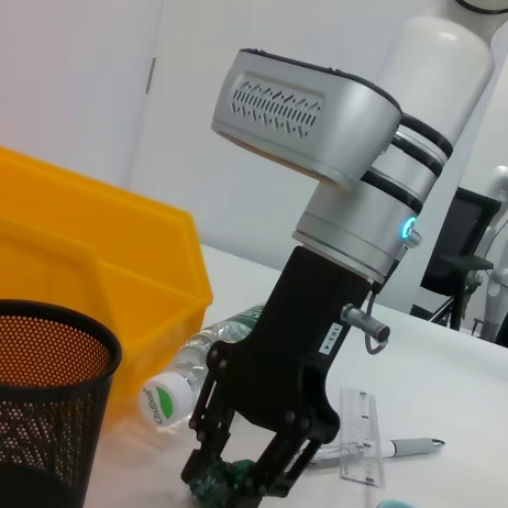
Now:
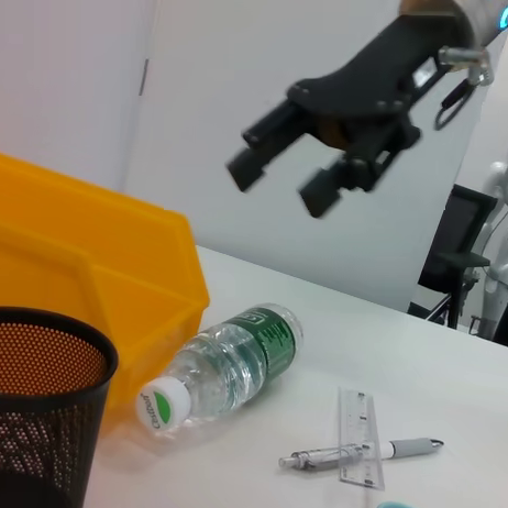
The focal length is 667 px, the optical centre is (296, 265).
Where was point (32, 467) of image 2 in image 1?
[35, 458]
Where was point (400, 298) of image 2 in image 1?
[403, 300]
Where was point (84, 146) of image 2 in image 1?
[89, 144]
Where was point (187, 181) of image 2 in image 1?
[192, 180]
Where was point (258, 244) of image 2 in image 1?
[262, 244]
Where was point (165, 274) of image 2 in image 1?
[169, 271]
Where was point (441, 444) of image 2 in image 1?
[442, 444]
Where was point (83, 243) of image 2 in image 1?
[87, 239]
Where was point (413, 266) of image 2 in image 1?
[416, 269]
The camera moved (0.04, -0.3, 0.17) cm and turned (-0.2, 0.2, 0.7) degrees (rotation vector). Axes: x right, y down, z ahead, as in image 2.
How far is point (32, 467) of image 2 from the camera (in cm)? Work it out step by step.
Match in image 1: (35, 458)
Lens distortion: small
Corrected for the turn = (35, 458) rotated by (0.2, -0.2, -0.7) degrees = (35, 459)
Parallax in y = 459 - 467 = -8 px, too small to triangulate
Estimated depth: about 28.6 cm
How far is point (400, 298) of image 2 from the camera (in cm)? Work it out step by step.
Match in image 1: (403, 300)
Lens distortion: small
Corrected for the turn = (403, 300) rotated by (0.2, -0.2, -0.7) degrees = (401, 296)
Parallax in y = 296 - 298 = -2 px, too small to triangulate
Estimated depth: about 85.8 cm
